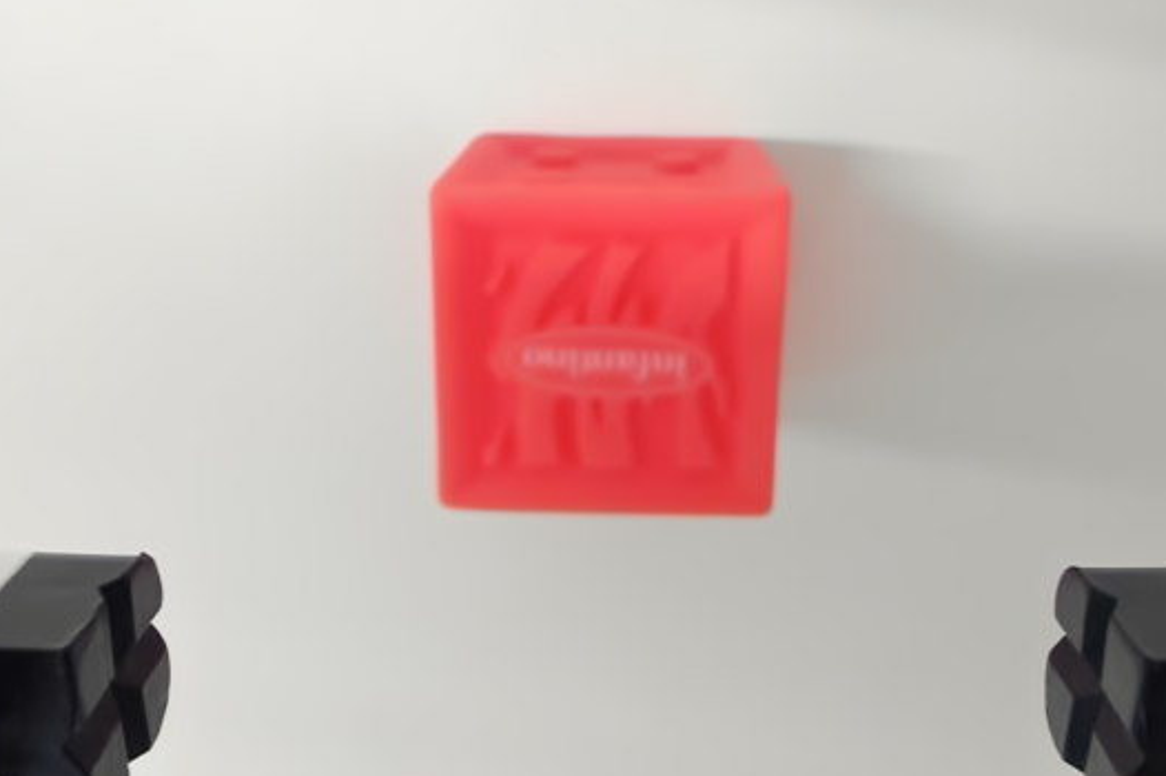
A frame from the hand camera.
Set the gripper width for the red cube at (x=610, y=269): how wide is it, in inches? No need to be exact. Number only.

2

